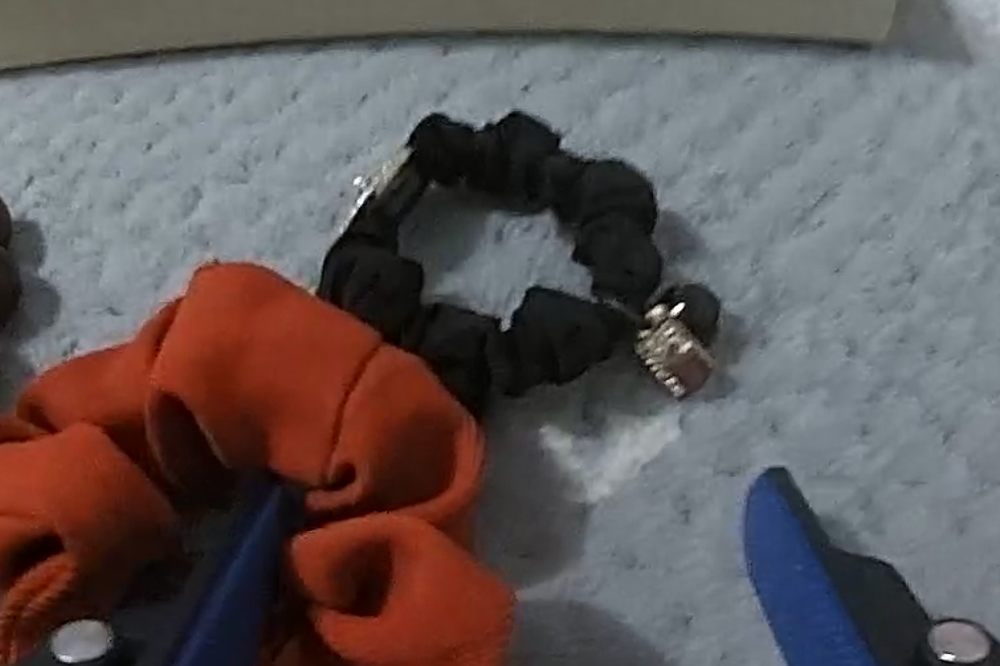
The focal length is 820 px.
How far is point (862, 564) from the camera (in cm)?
8.9
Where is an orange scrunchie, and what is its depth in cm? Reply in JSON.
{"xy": [53, 503], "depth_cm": 9.4}
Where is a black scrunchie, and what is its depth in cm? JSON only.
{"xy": [510, 163], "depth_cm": 16.3}
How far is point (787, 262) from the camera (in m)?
0.159
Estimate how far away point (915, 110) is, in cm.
18.4
